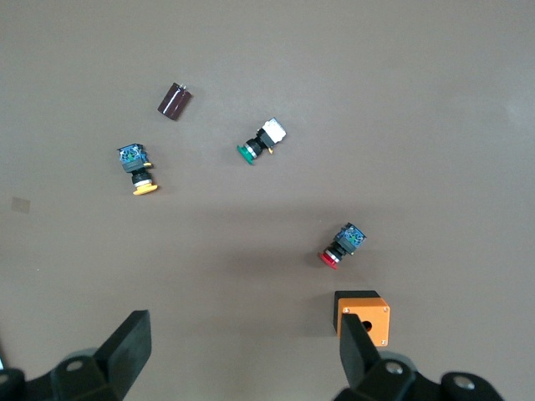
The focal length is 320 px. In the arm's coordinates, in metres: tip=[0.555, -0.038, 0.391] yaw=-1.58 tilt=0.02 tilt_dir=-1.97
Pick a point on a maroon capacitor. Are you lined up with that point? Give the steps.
Maroon capacitor: at (173, 104)
Going straight down, the gripper lands at: (257, 208)
Error right in the picture ≈ -0.129 m
Error up in the picture ≈ 0.171 m
Picture right, in the arm's axes = (cos(yaw), sin(yaw)) = (cos(-1.58), sin(-1.58)) = (-0.009, -1.000)
Picture up, in the arm's axes = (-sin(yaw), cos(yaw)) = (1.000, -0.009)
Move = error right · picture right + error up · picture up = -0.129 · (-0.009, -1.000) + 0.171 · (1.000, -0.009) = (0.172, 0.127) m
Target = tip + move = (0.555, -0.038) + (0.172, 0.127) = (0.727, 0.089) m
Distance to move = √(0.172² + 0.127²) = 0.214 m
Lined up (within 0.02 m)? 0.214 ≥ 0.02, so no
